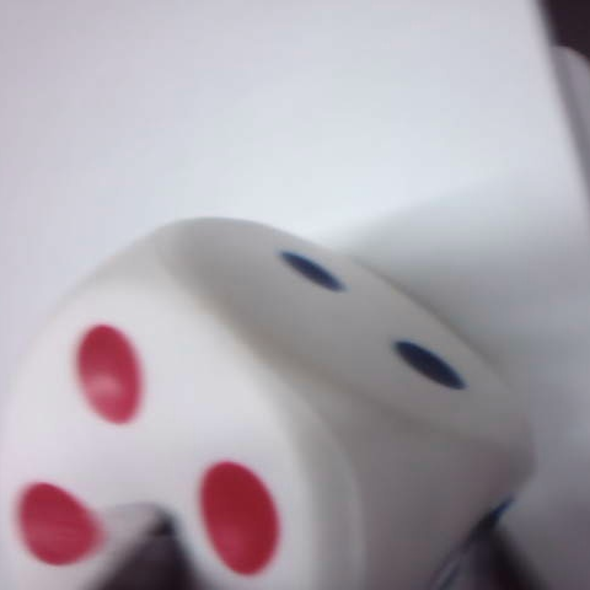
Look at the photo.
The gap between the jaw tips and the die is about 3.0 cm.
